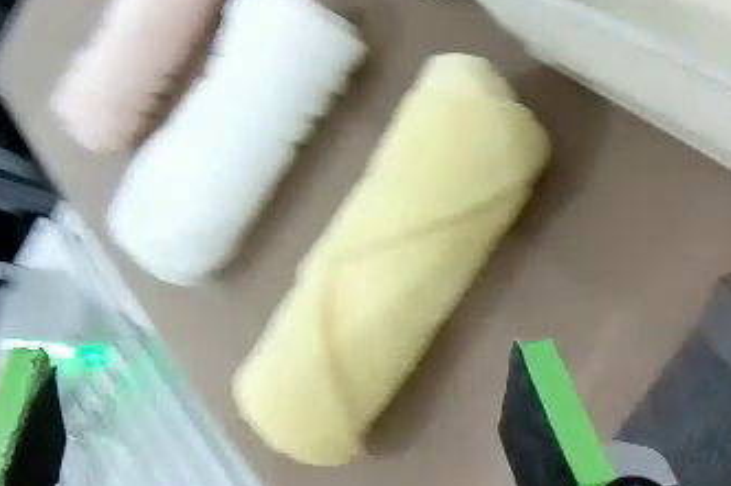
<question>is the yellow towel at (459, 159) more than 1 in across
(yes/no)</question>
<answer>yes</answer>
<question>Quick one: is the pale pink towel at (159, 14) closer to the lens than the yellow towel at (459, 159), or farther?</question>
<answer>farther</answer>
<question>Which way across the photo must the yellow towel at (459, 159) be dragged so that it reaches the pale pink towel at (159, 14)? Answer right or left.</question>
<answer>left</answer>
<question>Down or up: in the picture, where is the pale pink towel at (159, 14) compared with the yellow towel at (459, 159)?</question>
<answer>up</answer>
